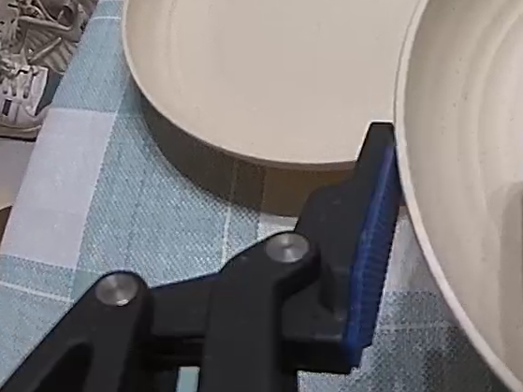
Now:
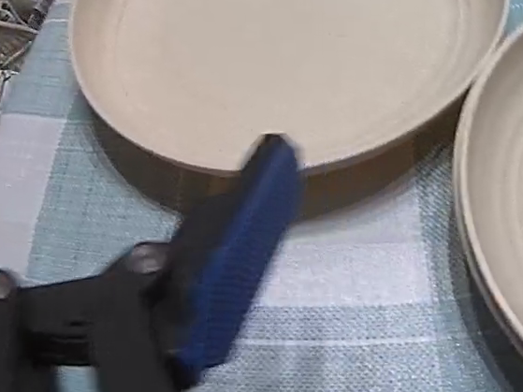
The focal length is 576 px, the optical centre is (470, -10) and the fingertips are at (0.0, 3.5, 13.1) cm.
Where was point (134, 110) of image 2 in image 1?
[188, 104]
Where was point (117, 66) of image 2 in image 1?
[170, 62]
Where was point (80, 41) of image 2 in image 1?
[133, 38]
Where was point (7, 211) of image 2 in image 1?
[58, 203]
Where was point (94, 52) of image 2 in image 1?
[146, 48]
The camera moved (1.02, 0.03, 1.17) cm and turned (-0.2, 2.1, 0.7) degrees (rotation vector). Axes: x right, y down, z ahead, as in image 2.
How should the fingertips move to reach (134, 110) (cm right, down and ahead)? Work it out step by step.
In image 1: (188, 104)
Lens distortion: too large to triangulate
Depth ~ 19.8 cm
Right of the camera ~ -13.4 cm
Down from the camera ~ 4.8 cm
Offset = (right, down, depth) - fingertips = (-13.4, 4.8, 19.8) - (0.0, 3.5, 13.1) = (-13.4, 1.3, 6.7) cm
Between the fingers? no
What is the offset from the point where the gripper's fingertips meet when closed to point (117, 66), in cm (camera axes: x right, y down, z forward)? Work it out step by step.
In image 1: (170, 62)
Lens distortion: too large to triangulate
Depth ~ 21.4 cm
Right of the camera ~ -15.3 cm
Down from the camera ~ 3.3 cm
Offset = (right, down, depth) - fingertips = (-15.3, 3.3, 21.4) - (0.0, 3.5, 13.1) = (-15.3, -0.2, 8.3) cm
Between the fingers? no
